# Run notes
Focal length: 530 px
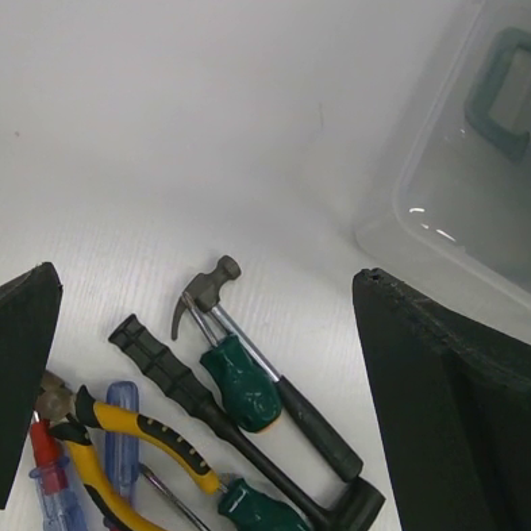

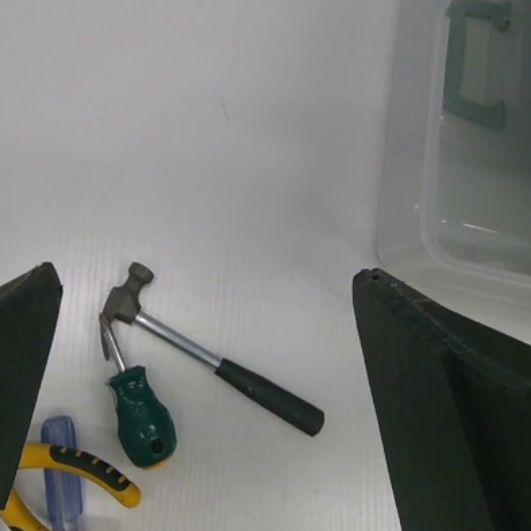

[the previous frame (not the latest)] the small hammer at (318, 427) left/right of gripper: right
